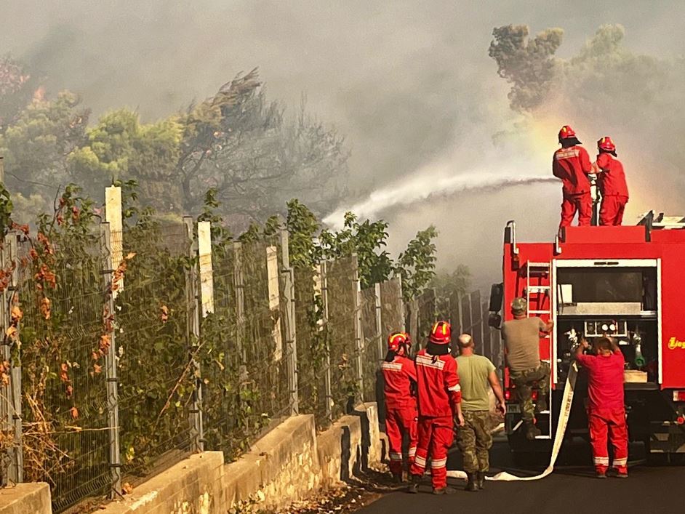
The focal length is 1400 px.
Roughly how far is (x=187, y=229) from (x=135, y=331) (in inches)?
43.2

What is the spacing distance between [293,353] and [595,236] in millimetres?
4421

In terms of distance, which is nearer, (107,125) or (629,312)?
(629,312)

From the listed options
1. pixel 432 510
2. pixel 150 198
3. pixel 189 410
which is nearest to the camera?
pixel 189 410

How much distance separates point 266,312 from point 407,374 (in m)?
2.11

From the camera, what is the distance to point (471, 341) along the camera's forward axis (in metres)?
13.8

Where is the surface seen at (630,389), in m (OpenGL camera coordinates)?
(3.11, -1.43, -15.11)

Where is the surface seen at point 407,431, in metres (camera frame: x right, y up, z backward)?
(0.64, -1.72, -13.78)

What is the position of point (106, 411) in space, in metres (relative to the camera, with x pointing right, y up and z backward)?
(-1.38, -0.90, -8.18)

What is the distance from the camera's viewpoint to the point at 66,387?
301 inches

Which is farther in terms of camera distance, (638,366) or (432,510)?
(638,366)

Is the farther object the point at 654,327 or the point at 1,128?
the point at 1,128

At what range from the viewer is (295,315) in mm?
13227

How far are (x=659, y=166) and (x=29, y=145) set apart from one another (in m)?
33.7

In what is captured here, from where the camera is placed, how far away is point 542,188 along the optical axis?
242ft

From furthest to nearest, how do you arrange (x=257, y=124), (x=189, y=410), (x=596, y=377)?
1. (x=257, y=124)
2. (x=596, y=377)
3. (x=189, y=410)

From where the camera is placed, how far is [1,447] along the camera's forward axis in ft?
22.6

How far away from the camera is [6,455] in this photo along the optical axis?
6957 millimetres

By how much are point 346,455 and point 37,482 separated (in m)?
7.14

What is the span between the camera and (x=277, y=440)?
11.4m

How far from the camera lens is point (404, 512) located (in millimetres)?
11609

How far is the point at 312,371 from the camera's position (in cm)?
1383

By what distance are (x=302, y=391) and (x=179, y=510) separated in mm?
4638
